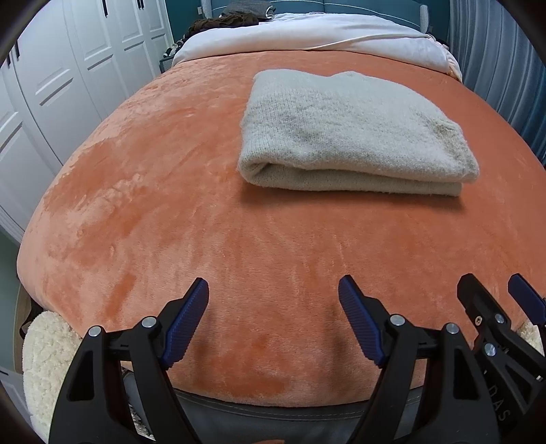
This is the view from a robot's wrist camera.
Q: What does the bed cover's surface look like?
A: It has a soft, mottled look with lighter and darker patches.
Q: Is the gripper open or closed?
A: It is open.
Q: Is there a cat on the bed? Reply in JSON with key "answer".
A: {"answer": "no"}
Q: Does the camera see the spot at pixel 360,58 from a shorter distance than the orange blanket at pixel 171,205? Answer yes or no.
A: no
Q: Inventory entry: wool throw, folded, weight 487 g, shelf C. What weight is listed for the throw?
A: 487 g
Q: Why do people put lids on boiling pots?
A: A lid traps heat and steam, so the contents heat faster and use less energy.
